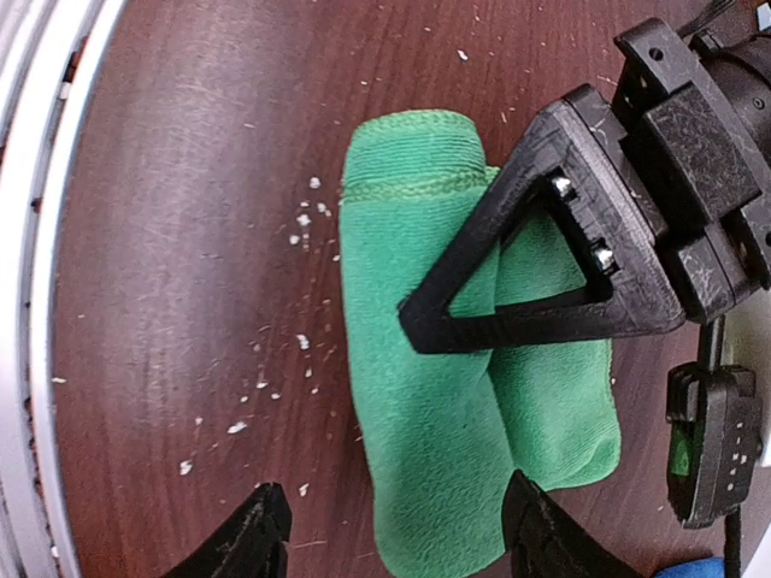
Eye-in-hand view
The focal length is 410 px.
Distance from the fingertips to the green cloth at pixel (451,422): 3.8 cm.
